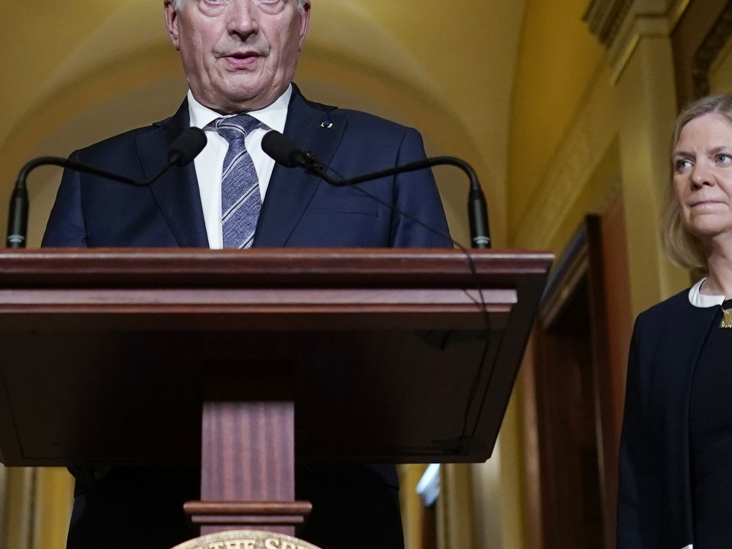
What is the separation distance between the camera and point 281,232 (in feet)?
5.32

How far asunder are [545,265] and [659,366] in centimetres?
119

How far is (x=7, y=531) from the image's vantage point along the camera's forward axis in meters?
10.3

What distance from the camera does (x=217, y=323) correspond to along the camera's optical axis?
131 cm

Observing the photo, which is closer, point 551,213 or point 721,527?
point 721,527

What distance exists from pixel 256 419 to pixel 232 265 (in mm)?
165

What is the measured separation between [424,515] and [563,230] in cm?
587

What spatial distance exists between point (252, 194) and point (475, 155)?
26.5 ft

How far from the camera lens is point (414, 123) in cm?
1031

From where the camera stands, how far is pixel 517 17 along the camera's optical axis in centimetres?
918

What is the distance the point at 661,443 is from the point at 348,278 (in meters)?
1.25

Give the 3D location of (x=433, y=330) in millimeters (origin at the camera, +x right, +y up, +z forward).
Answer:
(56, -48, 1347)

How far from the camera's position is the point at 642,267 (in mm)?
5778

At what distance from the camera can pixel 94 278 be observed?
129 centimetres

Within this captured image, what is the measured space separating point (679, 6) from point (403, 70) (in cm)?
395

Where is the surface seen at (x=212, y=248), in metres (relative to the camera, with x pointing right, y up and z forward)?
(-0.15, 0.03, 1.46)

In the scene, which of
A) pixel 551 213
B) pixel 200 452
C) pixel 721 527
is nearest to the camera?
pixel 200 452

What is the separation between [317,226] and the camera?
164 cm

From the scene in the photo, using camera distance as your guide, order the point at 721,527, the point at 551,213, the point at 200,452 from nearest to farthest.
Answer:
the point at 200,452, the point at 721,527, the point at 551,213

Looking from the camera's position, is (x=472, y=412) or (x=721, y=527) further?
(x=721, y=527)

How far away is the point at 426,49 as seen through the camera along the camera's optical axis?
9.43 metres

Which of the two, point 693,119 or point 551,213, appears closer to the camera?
point 693,119

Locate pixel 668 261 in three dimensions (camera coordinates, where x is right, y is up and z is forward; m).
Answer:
(1.03, 0.04, 5.54)
